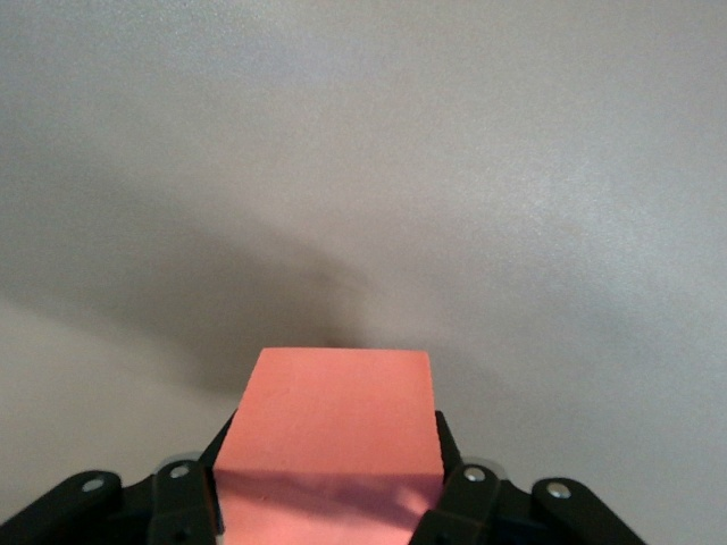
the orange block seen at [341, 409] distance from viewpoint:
13.0 centimeters
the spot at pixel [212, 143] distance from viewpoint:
18.0 centimeters
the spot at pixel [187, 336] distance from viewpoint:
20.8 centimeters
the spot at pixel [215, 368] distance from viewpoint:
21.4 centimeters
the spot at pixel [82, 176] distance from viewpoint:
18.2 centimeters
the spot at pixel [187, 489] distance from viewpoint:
10.4 centimeters
